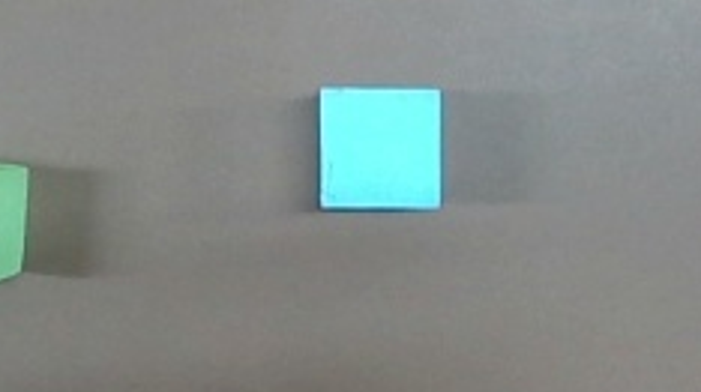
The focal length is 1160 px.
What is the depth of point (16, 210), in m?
0.616
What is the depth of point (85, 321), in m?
0.641
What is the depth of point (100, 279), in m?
0.638
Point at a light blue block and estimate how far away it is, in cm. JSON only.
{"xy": [378, 130], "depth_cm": 56.5}
